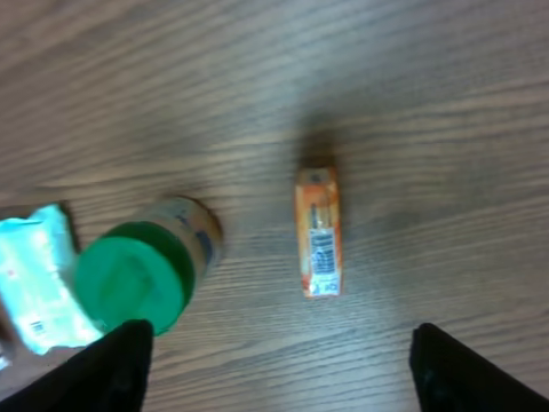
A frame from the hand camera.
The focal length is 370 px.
Prompt: If the photo were rotated 180 degrees, which side of the orange packet at (x=316, y=188) would the green-lidded jar be on, right or left?
Response: Right

Prompt: Suppose you stand behind the camera facing the same way. Which shoulder, right or left, is the green-lidded jar farther from?
Response: Right

Prompt: Would moving the gripper leftward in the image take it from the orange packet at (x=316, y=188) toward the teal packet at (x=24, y=245)?
Response: Yes

Prompt: In an image editor, if I drag the teal packet at (x=24, y=245) horizontally until it overlaps the gripper, which direction, right or left, do I drag?
Response: Right

